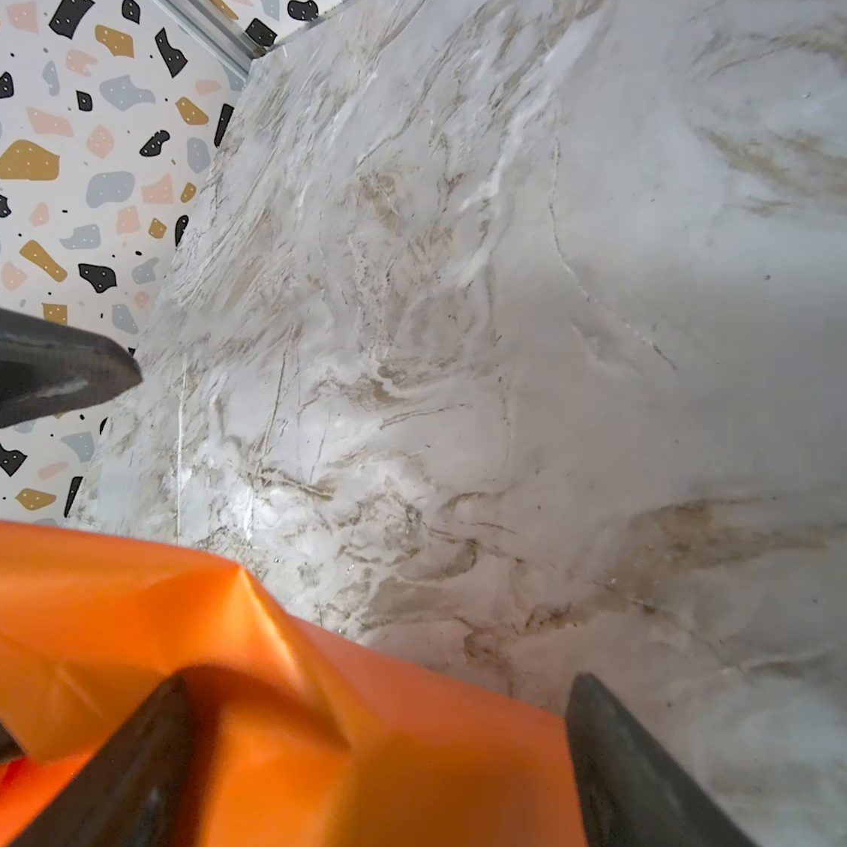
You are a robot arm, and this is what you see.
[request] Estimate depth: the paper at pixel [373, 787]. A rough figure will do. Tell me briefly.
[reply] Somewhere near 7 centimetres.
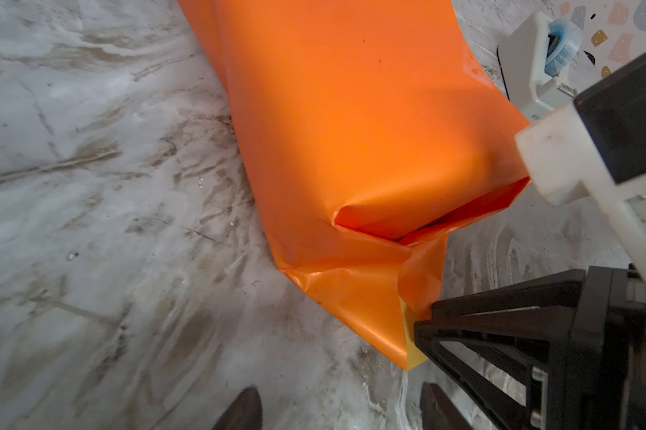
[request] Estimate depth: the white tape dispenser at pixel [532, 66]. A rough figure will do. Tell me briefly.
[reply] Somewhere near 31 centimetres.
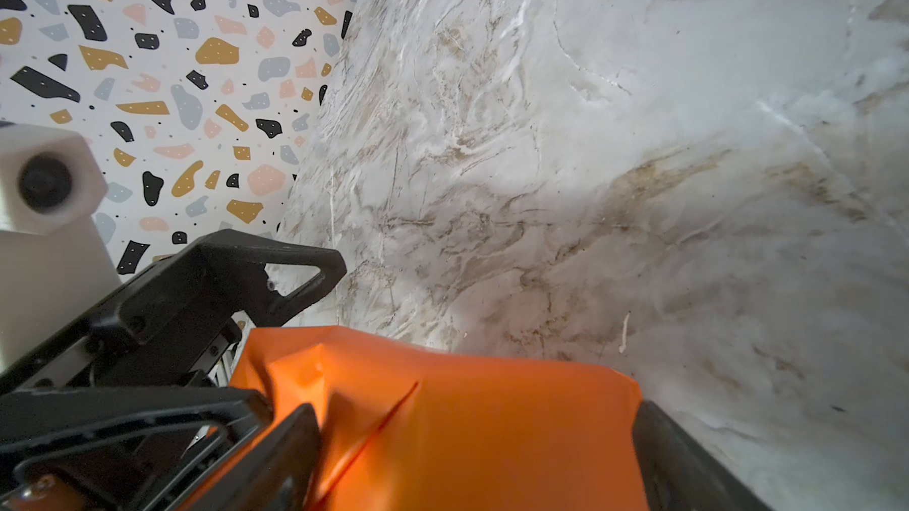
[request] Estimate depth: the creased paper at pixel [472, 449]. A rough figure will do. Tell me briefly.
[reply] Somewhere near 8 centimetres.
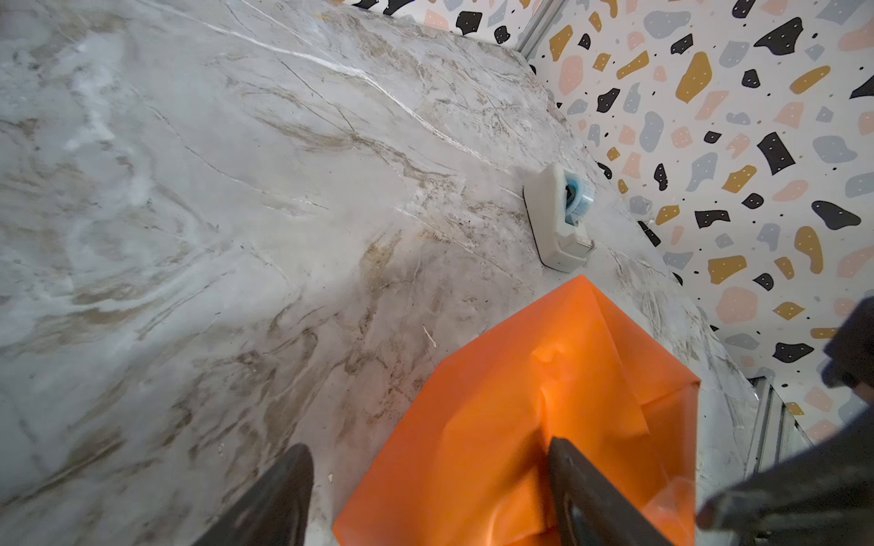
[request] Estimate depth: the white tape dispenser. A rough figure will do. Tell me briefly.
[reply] Somewhere near 35 centimetres.
